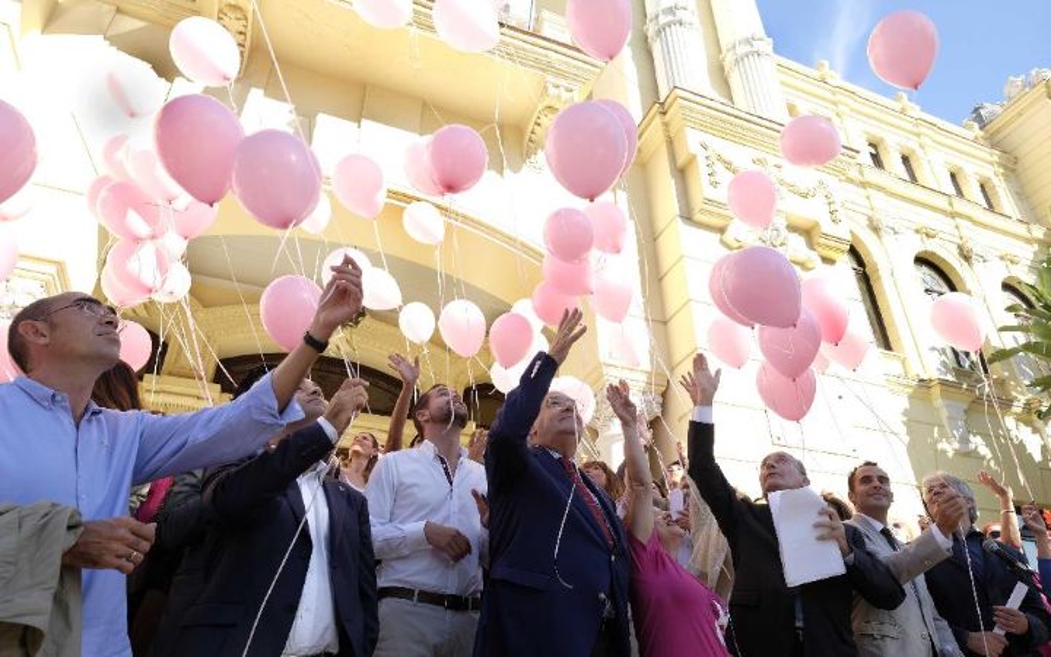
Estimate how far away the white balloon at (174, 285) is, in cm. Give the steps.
Edges: (183, 264), (161, 302)
True size ≈ 33.4 cm
Size in pixels = √((183 − 161)² + (302 − 264)²) = 44 px
Focal length ≈ 700 px
Depth = focal length × true size / size in pixels = 700 × 33.4 / 44 = 531.4 cm
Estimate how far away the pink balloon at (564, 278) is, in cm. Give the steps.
Edges: (543, 275), (592, 275)
True size ≈ 35.4 cm
Size in pixels = 592 − 543 = 49 px
Depth = focal length × true size / size in pixels = 700 × 35.4 / 49 = 505.7 cm
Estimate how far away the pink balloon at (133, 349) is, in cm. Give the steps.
Edges: (135, 321), (136, 371)
True size ≈ 33.6 cm
Size in pixels = √((136 − 135)² + (371 − 321)²) = 50 px
Depth = focal length × true size / size in pixels = 700 × 33.6 / 50 = 470.4 cm
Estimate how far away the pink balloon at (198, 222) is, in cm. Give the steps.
Edges: (172, 217), (216, 217)
True size ≈ 31.5 cm
Size in pixels = 216 − 172 = 44 px
Depth = focal length × true size / size in pixels = 700 × 31.5 / 44 = 501.1 cm
